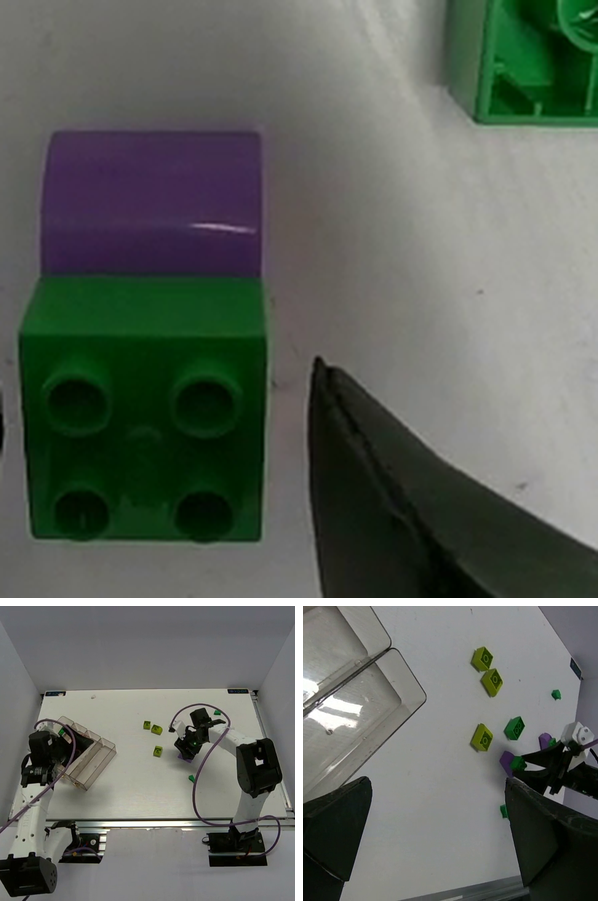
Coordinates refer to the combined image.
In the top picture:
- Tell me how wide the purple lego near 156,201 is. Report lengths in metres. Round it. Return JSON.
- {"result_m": 0.03}
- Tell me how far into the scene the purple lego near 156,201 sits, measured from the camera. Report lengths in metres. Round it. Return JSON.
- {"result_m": 0.15}
